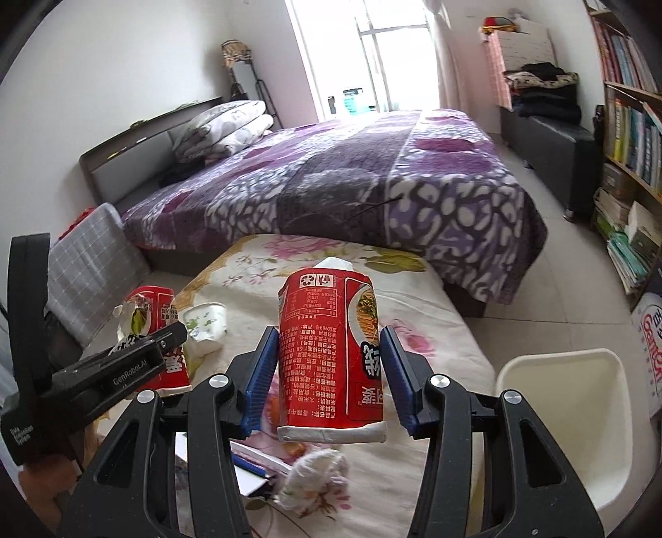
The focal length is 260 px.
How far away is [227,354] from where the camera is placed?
0.353 m

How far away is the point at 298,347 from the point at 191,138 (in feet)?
6.125

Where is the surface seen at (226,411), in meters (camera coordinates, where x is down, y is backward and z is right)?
(0.044, -0.065, -0.032)

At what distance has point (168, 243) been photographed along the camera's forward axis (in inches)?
35.44

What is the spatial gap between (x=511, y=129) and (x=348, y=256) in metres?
1.916

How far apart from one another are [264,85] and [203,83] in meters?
0.712

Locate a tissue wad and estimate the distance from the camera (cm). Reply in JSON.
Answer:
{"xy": [315, 476], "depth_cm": 17.2}

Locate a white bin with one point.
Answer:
(579, 418)

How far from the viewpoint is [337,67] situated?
2000 millimetres

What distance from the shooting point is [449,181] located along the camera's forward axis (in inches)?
16.87

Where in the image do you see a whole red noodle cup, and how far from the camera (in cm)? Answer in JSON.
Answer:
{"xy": [331, 352], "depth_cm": 10.5}

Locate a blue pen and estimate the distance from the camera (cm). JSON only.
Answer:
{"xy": [249, 465], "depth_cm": 18.9}

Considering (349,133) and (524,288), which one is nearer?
(524,288)

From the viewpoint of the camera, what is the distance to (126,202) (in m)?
1.286

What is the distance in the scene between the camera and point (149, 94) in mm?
1290

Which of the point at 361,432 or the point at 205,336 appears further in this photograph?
the point at 205,336

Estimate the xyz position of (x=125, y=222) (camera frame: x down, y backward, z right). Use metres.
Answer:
(-0.265, -1.064, -1.151)

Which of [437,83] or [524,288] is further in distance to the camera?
[437,83]

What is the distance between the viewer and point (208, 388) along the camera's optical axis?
0.070m

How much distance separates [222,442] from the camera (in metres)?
0.051

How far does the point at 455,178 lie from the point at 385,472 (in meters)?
0.481
